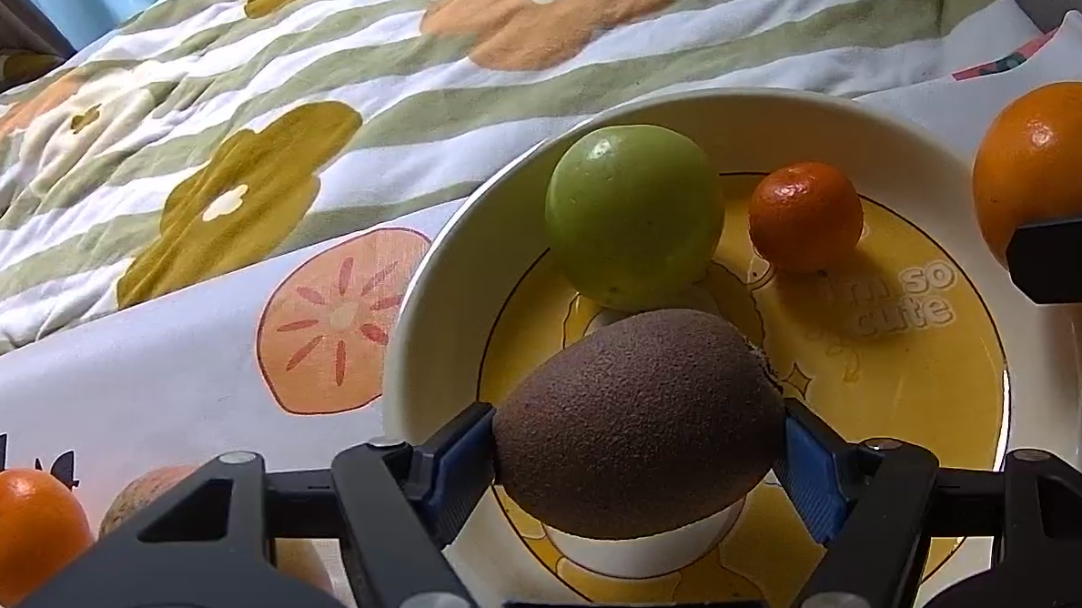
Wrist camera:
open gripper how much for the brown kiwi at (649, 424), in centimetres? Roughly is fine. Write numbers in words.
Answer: six centimetres
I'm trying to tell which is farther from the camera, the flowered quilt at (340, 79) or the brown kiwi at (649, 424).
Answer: the flowered quilt
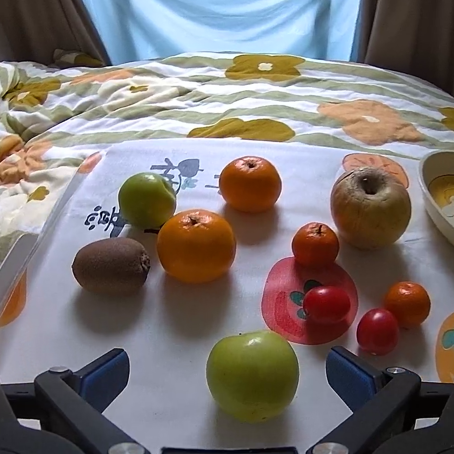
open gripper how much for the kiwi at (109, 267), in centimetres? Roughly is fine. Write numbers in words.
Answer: five centimetres
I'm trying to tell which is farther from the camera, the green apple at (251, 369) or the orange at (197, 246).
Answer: the orange
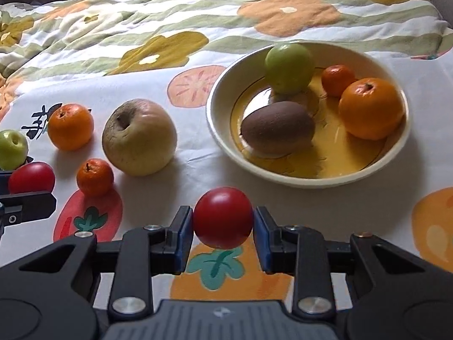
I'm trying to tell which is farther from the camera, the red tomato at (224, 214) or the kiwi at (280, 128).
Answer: the kiwi
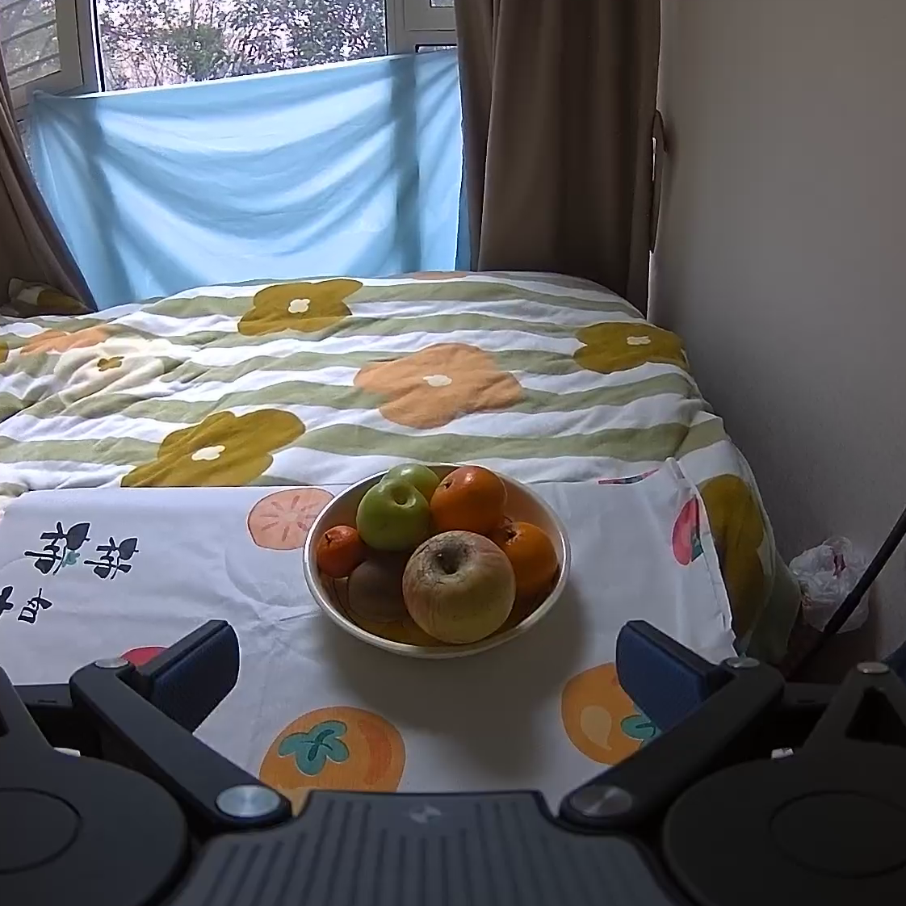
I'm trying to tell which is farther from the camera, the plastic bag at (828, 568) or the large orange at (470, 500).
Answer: the plastic bag
